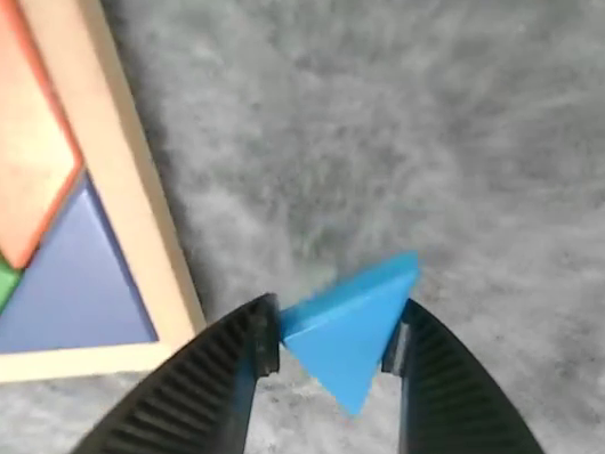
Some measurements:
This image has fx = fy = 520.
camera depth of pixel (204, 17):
4 inches
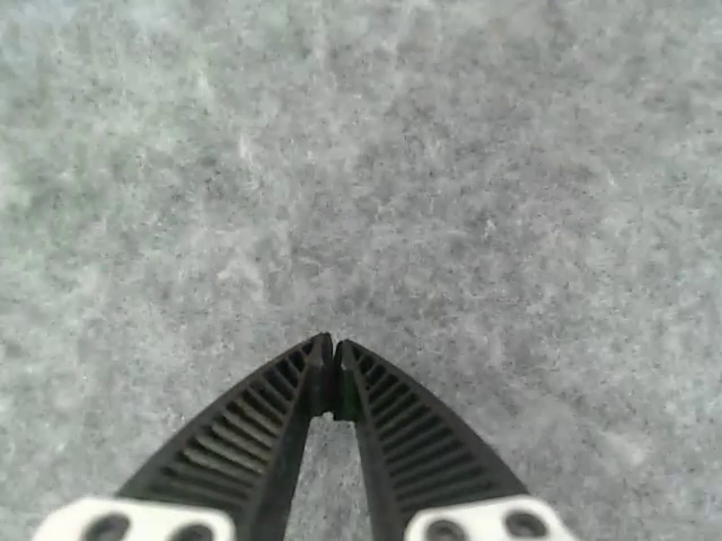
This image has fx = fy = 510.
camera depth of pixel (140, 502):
3 inches
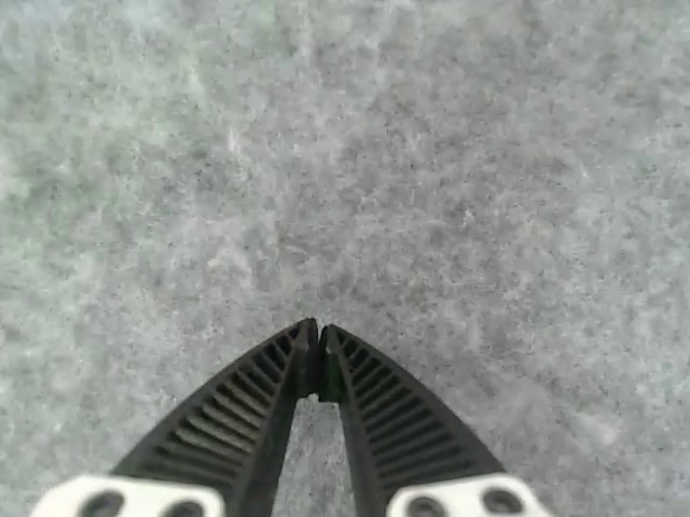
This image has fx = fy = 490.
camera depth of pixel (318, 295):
5 inches
